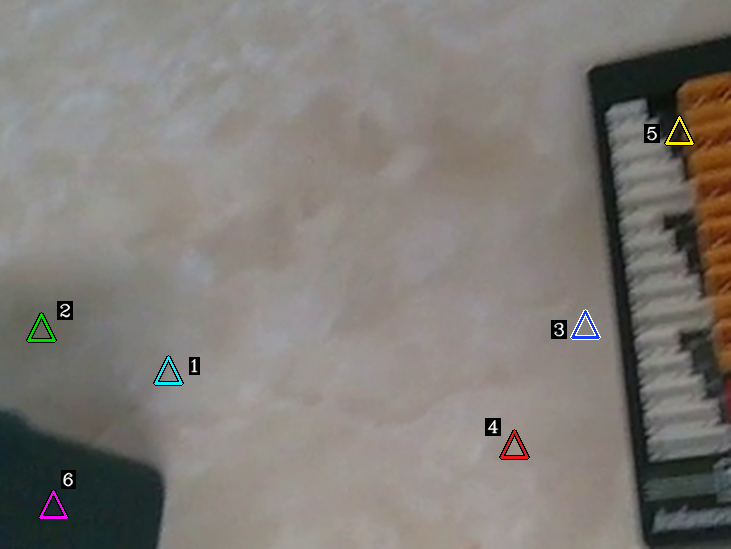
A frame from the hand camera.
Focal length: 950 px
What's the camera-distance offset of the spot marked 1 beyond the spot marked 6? 6.3 cm
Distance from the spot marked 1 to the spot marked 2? 5.9 cm
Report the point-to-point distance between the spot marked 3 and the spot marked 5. 6.1 cm
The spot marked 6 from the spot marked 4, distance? 12.8 cm
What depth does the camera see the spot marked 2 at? 35.2 cm
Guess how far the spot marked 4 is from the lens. 26.7 cm
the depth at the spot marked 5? 26.3 cm
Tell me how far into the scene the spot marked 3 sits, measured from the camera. 27.2 cm
